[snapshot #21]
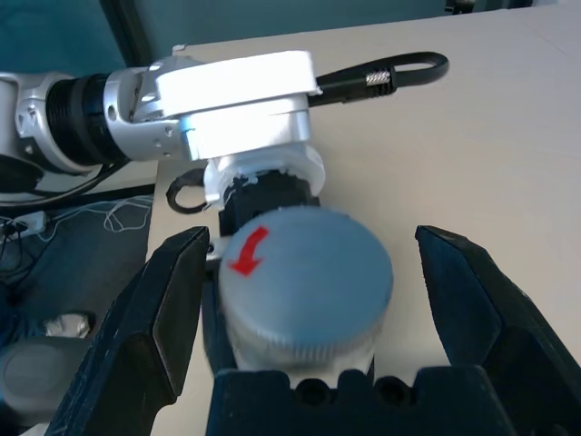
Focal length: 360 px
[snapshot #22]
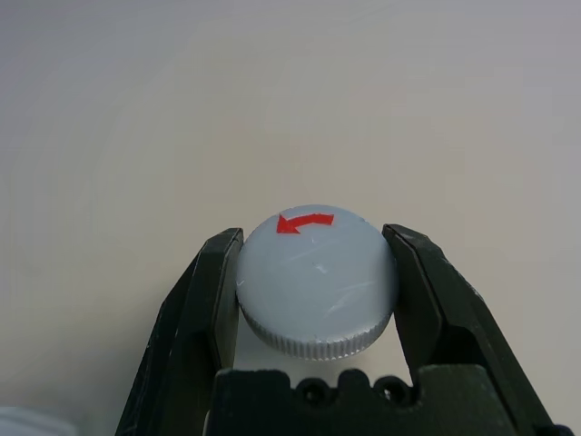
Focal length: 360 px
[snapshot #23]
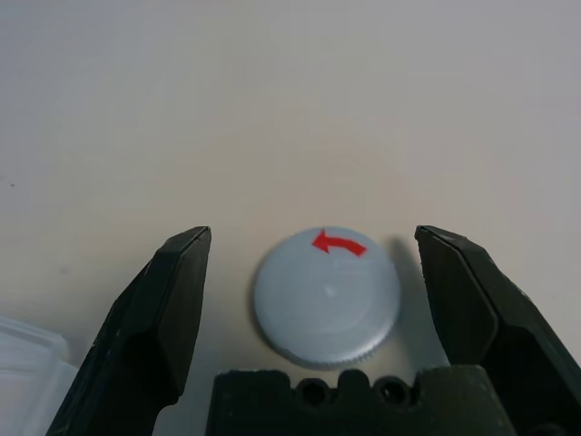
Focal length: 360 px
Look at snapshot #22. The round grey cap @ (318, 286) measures 5 centimeters across.
